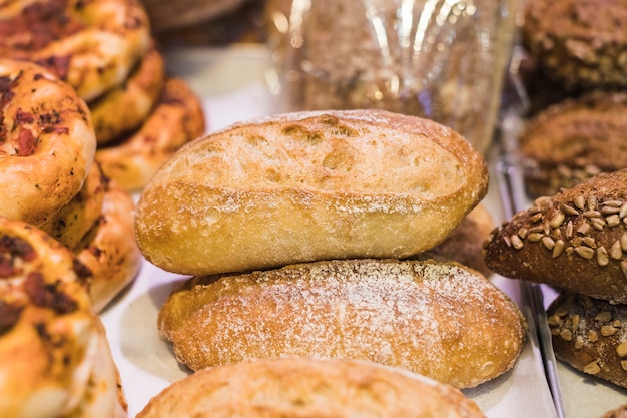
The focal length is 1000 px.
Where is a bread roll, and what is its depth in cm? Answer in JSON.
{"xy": [351, 319], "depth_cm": 45.0}
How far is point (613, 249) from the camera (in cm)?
44.3
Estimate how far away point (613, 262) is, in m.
0.443
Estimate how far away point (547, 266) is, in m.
0.464
